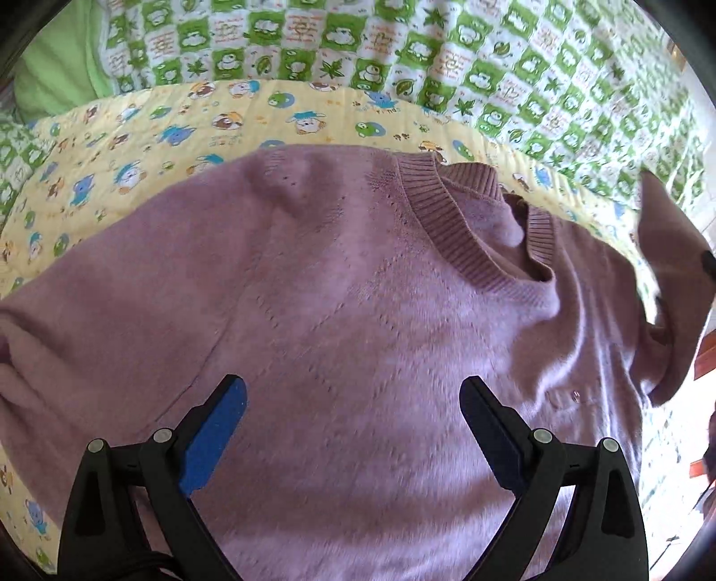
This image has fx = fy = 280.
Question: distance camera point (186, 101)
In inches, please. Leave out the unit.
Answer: 7.3

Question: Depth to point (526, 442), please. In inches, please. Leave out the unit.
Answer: 2.4

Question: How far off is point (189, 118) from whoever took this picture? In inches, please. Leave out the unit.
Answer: 7.0

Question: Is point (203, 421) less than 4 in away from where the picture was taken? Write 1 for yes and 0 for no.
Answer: 1

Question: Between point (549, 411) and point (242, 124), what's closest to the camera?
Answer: point (549, 411)

